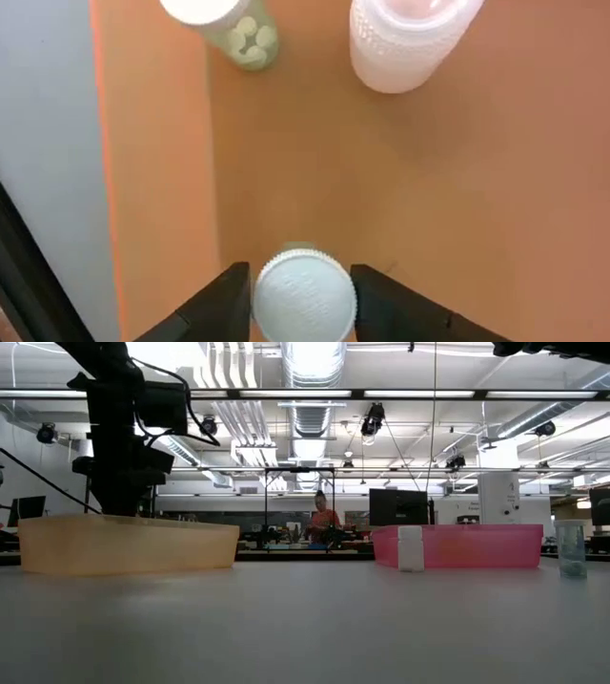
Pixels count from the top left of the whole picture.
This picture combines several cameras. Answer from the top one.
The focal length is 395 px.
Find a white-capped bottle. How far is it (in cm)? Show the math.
Location: (304, 301)
Edges: (265, 265), (342, 341)
Apparent size = √((342 − 265)² + (341 − 265)²) = 108 px
Actual size ≈ 2.6 cm
Depth = focal length × actual size / apparent size = 395 × 2.6 / 108 = 9.5 cm
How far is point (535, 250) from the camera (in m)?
0.152
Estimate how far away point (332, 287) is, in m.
0.093
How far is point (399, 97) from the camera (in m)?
0.157
